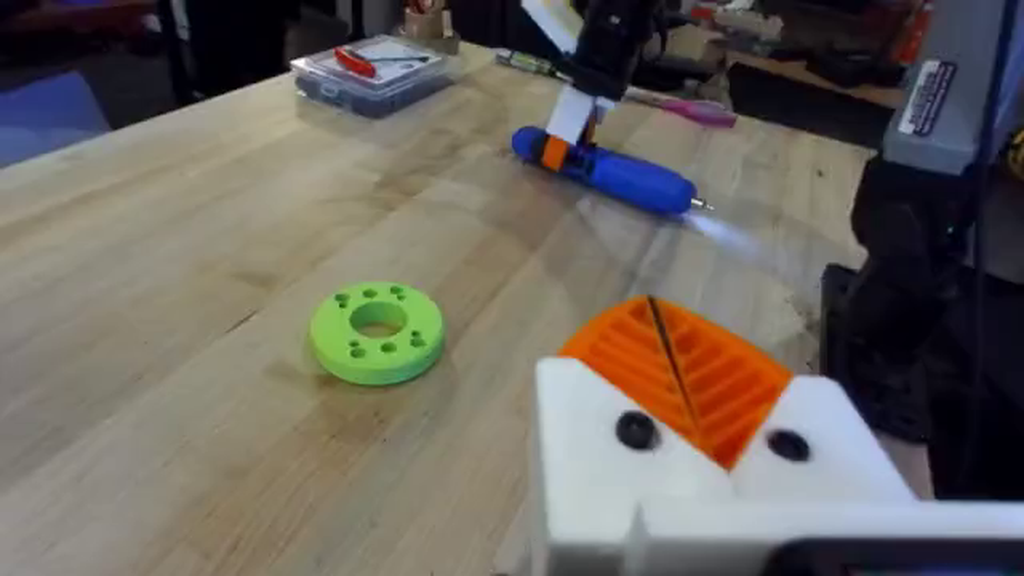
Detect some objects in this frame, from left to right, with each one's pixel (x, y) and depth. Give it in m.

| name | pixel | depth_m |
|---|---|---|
| green round disc | [373, 333] | 0.407 |
| clear plastic box | [396, 85] | 0.712 |

